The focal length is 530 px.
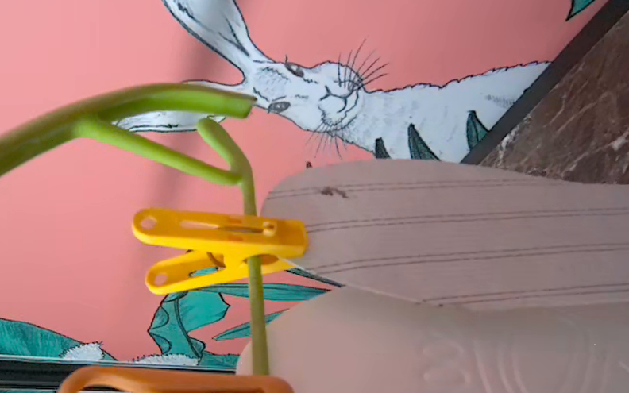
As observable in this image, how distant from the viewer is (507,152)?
433 millimetres

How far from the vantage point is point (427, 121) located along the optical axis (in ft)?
1.556

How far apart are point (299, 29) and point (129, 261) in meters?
0.317

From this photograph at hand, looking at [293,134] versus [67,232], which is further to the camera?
[67,232]

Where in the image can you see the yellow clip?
(220, 247)

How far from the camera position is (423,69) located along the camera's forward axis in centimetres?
43.5

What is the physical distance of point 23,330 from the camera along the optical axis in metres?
0.651

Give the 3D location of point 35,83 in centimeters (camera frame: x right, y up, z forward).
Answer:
(-20.8, 7.5, 39.4)

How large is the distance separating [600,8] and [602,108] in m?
0.083

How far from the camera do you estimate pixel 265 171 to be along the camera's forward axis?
495 millimetres

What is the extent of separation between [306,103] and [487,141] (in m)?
0.158

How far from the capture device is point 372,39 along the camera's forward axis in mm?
408

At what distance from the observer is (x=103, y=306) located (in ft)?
2.079

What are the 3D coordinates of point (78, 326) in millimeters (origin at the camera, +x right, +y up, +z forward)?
(-312, -161, 661)

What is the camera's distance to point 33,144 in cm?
11.5

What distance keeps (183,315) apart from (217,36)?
393 mm

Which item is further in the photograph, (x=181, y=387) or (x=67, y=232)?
(x=67, y=232)
